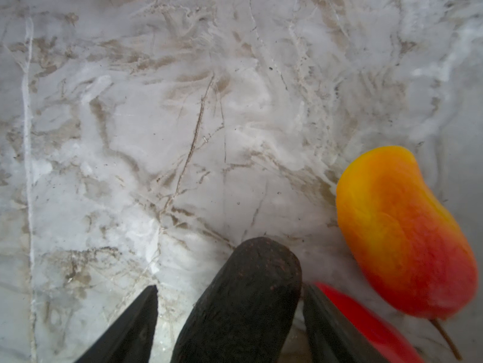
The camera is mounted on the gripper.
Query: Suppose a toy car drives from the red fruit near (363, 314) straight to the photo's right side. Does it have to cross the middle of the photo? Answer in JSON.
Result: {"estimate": "no"}
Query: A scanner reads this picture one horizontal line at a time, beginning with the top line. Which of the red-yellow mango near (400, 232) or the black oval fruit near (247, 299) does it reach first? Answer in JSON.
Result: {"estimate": "the red-yellow mango"}
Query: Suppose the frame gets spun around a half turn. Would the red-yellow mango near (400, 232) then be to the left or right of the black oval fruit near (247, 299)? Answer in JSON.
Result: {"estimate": "left"}
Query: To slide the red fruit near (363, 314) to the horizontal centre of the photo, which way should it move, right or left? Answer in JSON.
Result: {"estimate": "left"}
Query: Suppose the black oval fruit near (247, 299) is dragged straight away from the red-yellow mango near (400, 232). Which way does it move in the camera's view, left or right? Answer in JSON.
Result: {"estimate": "left"}
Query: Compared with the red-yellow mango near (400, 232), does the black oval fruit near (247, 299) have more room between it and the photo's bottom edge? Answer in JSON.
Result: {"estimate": "no"}
